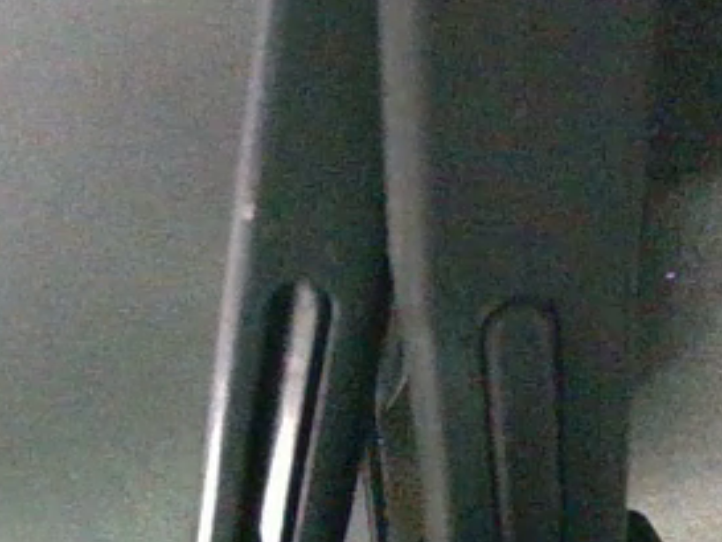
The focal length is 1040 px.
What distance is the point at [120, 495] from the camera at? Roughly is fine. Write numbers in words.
twenty centimetres
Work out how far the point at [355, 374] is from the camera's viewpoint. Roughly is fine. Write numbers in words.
eight centimetres
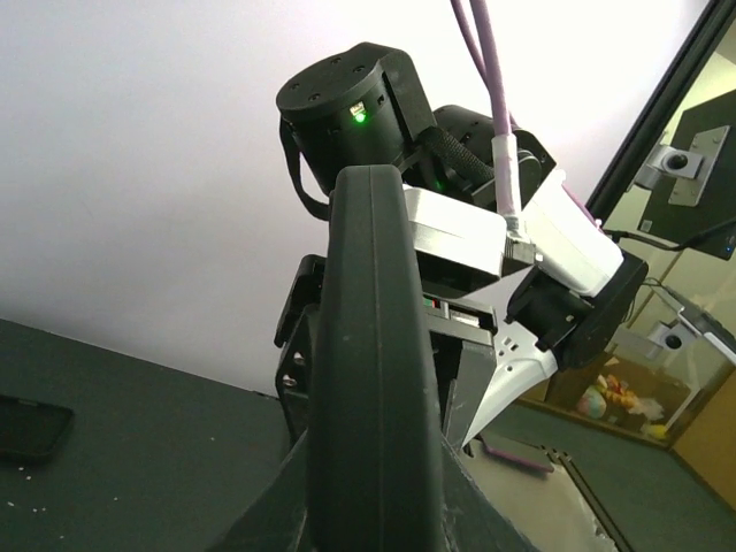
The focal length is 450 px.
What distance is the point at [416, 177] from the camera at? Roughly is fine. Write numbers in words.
twenty-seven centimetres
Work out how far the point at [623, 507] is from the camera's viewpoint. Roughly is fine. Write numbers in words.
two hundred thirty-eight centimetres
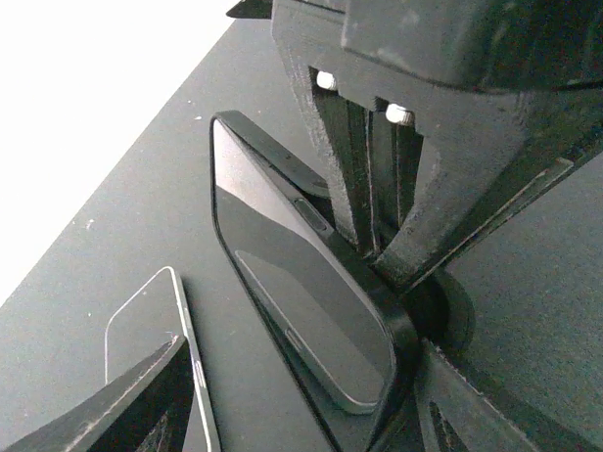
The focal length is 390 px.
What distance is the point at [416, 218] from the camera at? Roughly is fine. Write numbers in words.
eight centimetres
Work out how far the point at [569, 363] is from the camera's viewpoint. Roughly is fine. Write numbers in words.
twelve centimetres
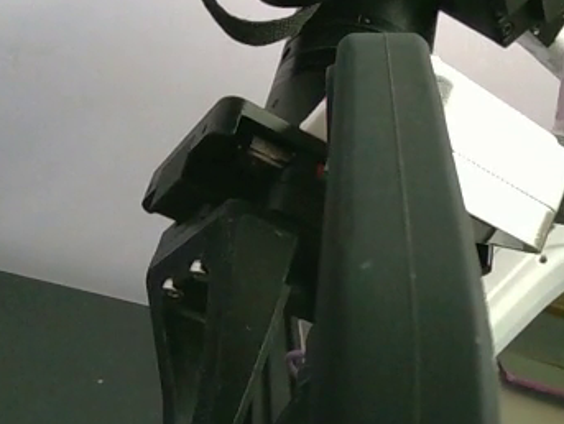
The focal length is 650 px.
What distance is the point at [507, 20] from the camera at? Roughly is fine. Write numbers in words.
twenty-two centimetres
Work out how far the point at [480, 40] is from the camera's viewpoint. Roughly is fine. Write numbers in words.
sixty-five centimetres
